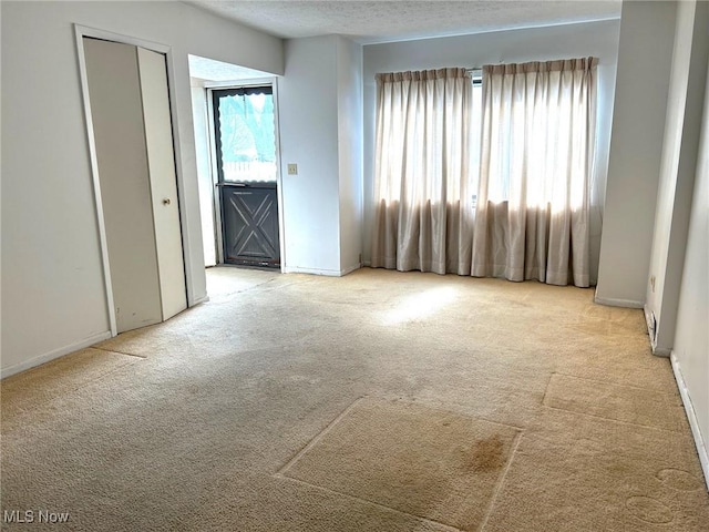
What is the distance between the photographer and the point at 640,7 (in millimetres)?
3896

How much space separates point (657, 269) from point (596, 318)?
1.91 feet

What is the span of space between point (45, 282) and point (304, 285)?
2.47 metres

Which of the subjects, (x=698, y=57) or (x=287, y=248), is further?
(x=287, y=248)

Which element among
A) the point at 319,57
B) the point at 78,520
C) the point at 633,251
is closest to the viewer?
the point at 78,520

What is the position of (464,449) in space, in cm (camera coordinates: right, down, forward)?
(48, 80, 222)

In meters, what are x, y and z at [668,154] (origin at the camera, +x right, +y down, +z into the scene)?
(2.25, -0.80, 3.65)

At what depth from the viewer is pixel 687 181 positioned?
303 centimetres

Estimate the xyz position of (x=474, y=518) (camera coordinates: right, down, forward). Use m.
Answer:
(0.43, 0.90, 1.81)

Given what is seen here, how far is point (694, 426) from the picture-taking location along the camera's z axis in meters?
2.32

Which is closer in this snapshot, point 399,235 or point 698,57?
point 698,57

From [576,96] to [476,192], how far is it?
1.26 metres

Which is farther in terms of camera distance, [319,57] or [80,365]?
[319,57]

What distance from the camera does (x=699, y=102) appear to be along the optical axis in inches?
116

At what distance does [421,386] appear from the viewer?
2842mm

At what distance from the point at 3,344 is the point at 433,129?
4.18m

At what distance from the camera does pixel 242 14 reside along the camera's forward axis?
435 centimetres

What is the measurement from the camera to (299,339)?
11.8 ft

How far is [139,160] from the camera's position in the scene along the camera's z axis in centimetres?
370

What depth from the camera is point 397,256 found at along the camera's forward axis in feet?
19.0

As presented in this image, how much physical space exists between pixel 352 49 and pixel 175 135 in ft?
7.73

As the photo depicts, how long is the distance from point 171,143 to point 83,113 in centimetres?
78

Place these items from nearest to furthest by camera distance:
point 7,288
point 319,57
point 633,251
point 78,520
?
point 78,520
point 7,288
point 633,251
point 319,57
